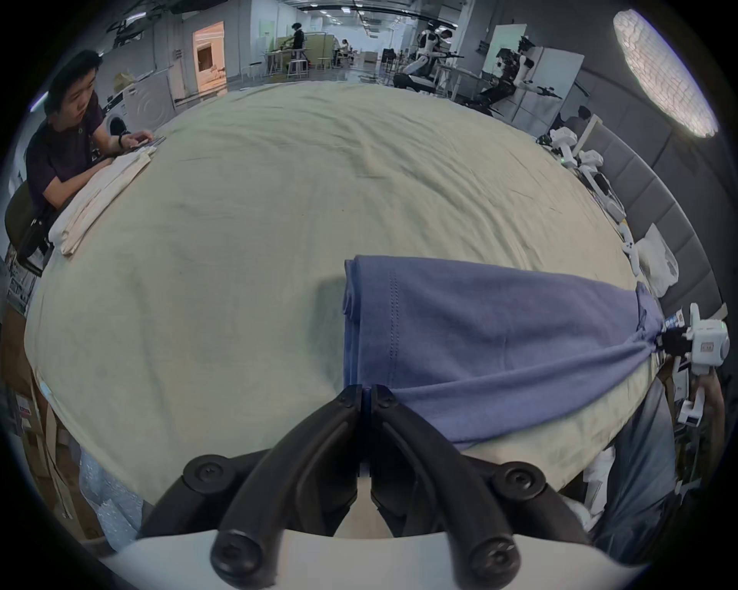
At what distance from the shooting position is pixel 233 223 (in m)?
0.16

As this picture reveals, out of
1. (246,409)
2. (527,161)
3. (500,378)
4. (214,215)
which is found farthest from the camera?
(527,161)

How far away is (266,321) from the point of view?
0.13 m

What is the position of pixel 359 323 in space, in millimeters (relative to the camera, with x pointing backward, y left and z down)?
(-129, 6, 17)

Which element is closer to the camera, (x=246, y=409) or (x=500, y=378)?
(x=246, y=409)

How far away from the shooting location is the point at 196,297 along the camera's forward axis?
12.7 cm

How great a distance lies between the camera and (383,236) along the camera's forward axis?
0.574 ft

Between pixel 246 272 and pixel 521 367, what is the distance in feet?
0.73

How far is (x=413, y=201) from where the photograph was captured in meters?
0.20

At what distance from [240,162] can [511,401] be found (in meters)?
0.37

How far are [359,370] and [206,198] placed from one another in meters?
0.23

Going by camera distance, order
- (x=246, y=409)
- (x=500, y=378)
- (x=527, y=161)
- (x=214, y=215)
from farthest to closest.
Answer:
(x=527, y=161) > (x=214, y=215) > (x=500, y=378) > (x=246, y=409)

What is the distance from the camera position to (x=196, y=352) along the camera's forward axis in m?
0.11

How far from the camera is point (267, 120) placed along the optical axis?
0.29 m

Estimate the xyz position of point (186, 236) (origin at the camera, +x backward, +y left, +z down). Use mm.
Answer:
(-150, 169, -55)

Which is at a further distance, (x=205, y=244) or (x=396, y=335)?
(x=205, y=244)

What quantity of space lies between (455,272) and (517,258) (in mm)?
109

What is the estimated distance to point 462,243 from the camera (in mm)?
185

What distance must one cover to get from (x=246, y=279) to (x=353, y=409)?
116 mm

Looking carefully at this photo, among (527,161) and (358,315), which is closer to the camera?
(358,315)

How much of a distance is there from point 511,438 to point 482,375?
0.205 ft

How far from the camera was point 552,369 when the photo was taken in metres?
0.14

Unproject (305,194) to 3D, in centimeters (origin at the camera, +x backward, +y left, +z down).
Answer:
(-18.9, 6.1, -9.7)
